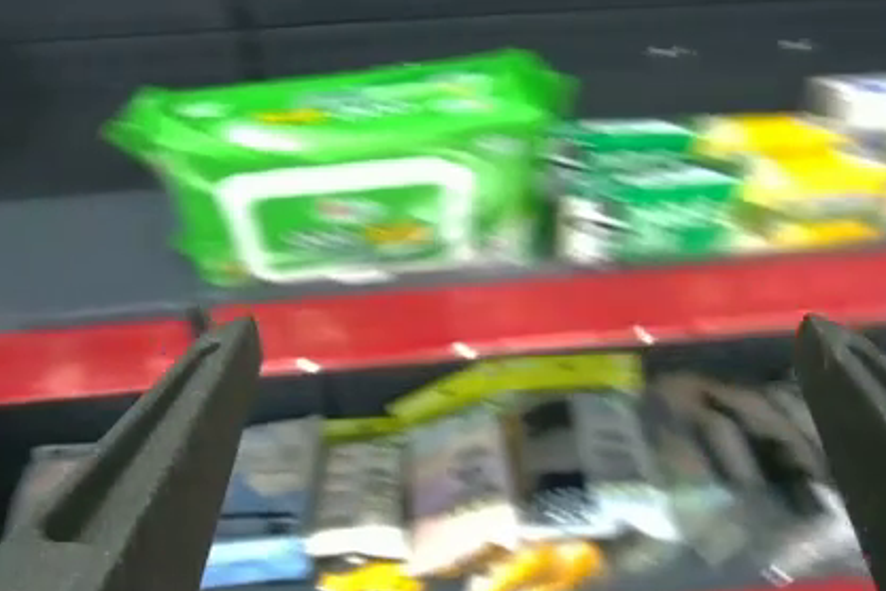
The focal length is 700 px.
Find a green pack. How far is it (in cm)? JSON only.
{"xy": [347, 175], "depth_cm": 33.6}
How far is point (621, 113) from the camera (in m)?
0.642
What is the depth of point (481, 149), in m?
0.341
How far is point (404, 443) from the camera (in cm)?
84.9
